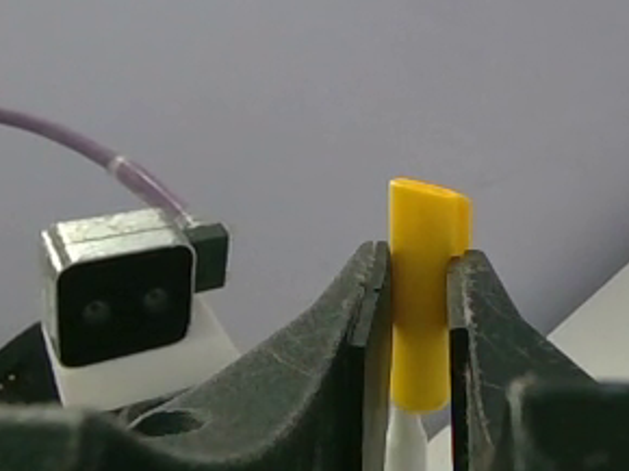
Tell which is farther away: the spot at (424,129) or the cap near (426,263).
That would be the spot at (424,129).

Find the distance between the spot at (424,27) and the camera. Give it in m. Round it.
Approximately 0.80 meters.

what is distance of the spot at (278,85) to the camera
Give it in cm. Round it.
Close to 80 centimeters.

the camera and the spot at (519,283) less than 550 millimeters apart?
nope

